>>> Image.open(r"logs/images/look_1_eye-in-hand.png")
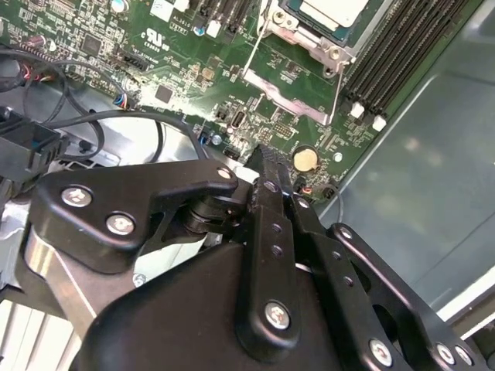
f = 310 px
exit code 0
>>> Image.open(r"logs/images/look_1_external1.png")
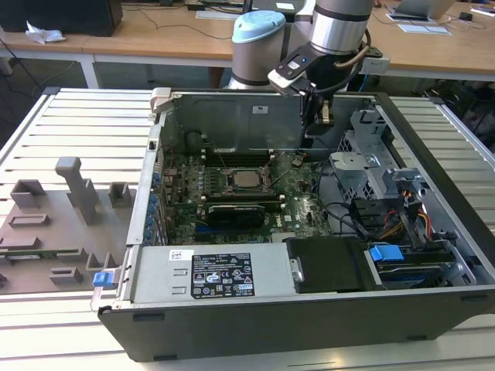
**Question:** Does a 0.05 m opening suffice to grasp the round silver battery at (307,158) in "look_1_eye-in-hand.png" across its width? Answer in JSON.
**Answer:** {"value": true}

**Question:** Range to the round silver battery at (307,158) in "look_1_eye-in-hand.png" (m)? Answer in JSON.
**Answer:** {"value_m": 0.250}

